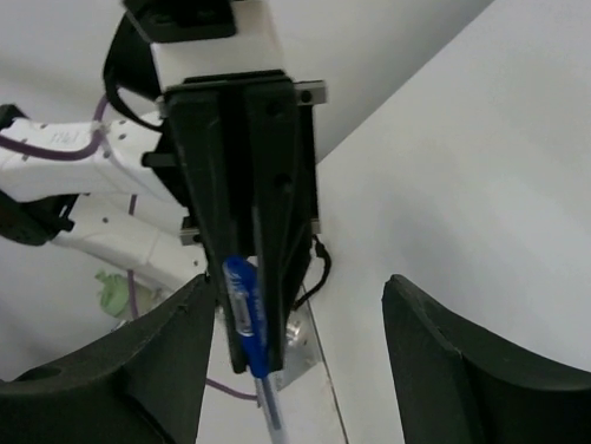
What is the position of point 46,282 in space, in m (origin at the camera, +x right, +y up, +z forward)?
(-0.554, -0.135, 1.044)

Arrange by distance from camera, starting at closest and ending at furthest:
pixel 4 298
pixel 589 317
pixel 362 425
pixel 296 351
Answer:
pixel 589 317 < pixel 362 425 < pixel 296 351 < pixel 4 298

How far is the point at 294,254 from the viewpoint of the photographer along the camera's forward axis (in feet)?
0.799

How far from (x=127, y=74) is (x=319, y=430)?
1.557 feet

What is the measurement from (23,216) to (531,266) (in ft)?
1.723

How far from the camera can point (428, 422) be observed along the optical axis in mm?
98

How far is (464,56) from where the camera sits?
72.5 centimetres

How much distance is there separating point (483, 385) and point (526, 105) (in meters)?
0.615

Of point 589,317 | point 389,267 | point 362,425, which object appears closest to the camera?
point 589,317

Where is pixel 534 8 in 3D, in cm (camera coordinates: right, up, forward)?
(35.2, 31.3, 66.3)

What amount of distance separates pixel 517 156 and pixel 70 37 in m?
0.681

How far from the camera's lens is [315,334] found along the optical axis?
2.169 ft

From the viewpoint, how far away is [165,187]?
0.373m

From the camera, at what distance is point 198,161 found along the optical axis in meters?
0.208

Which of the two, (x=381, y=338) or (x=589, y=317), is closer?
(x=589, y=317)

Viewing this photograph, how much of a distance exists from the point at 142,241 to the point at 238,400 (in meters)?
0.304

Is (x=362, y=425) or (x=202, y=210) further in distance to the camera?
(x=362, y=425)

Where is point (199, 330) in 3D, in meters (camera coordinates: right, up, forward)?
(-0.026, -0.029, 0.126)

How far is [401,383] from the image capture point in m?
0.122

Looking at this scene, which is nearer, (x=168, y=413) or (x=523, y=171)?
(x=168, y=413)

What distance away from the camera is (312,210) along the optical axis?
0.255m

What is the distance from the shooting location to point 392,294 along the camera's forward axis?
0.134 metres

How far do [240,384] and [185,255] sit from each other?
0.253 meters
